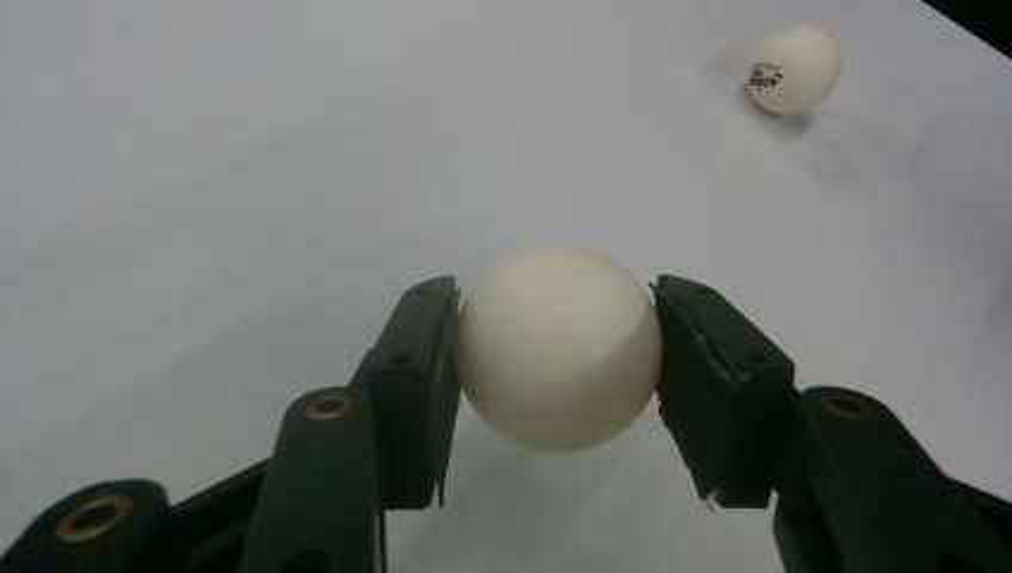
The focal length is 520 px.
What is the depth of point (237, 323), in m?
0.154
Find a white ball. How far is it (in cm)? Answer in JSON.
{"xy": [557, 347], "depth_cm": 8.3}
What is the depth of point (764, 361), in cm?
7.1
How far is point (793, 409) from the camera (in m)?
0.068
